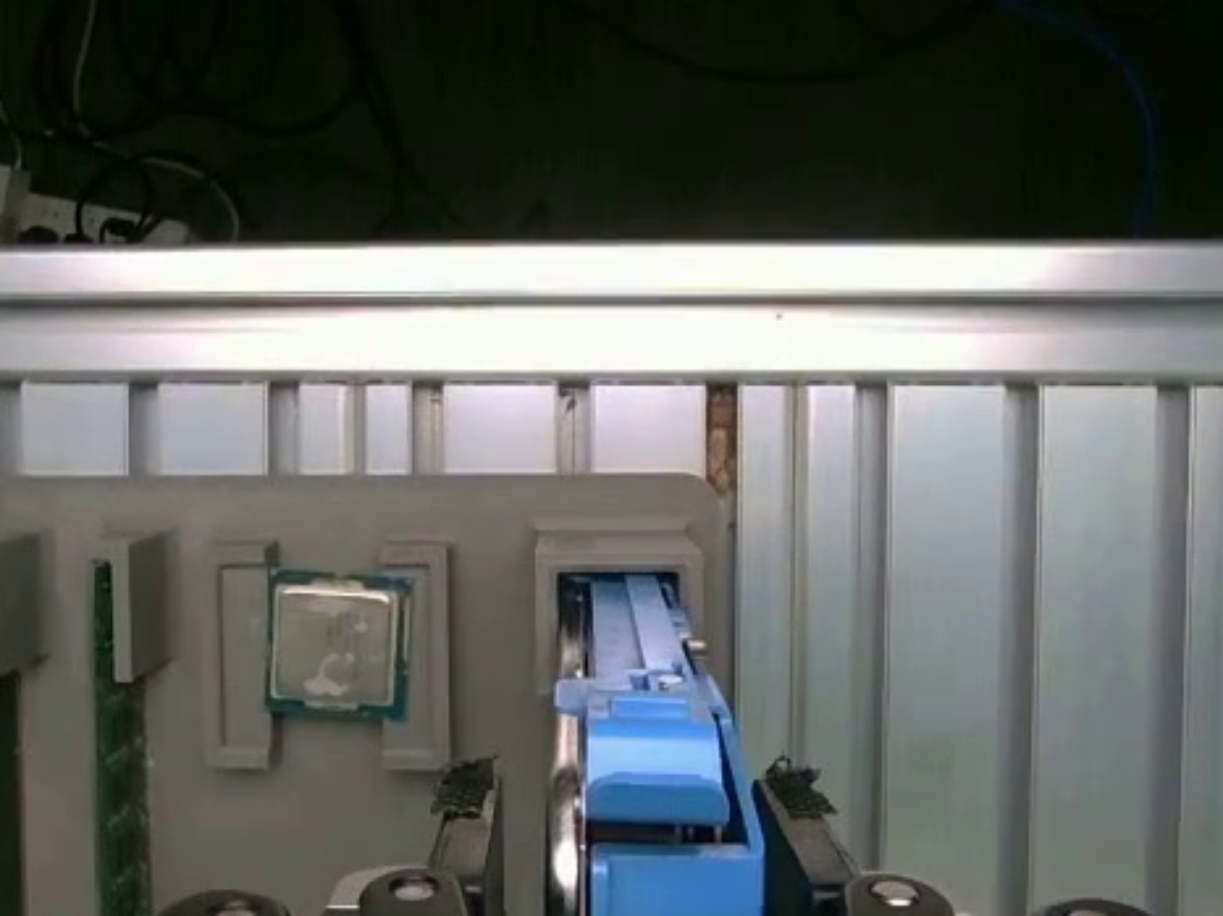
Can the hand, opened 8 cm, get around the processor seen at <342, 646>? yep
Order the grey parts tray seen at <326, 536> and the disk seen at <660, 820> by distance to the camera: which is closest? the disk
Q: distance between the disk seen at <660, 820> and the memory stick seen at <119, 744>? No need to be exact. 19 cm
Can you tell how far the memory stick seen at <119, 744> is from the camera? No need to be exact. 27 cm
